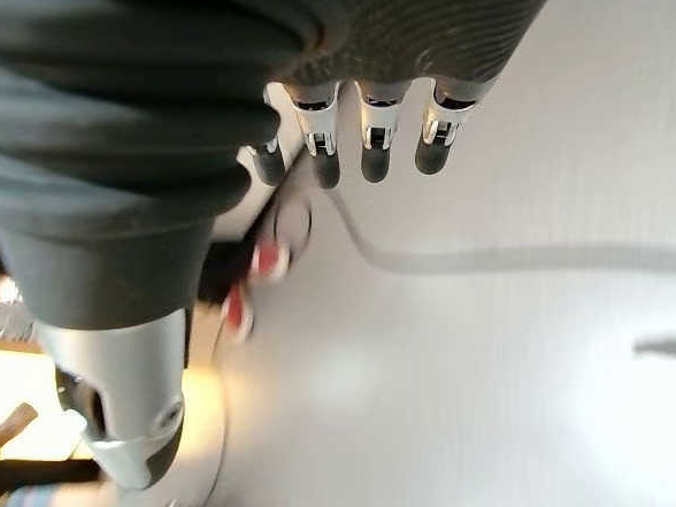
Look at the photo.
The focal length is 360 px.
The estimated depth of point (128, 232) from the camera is 0.059 m.
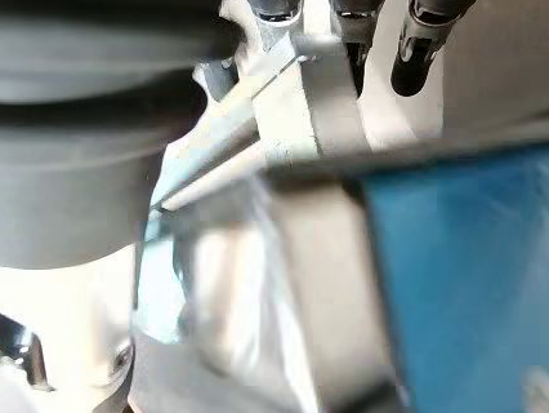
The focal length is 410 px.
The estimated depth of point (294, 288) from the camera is 0.088 m.
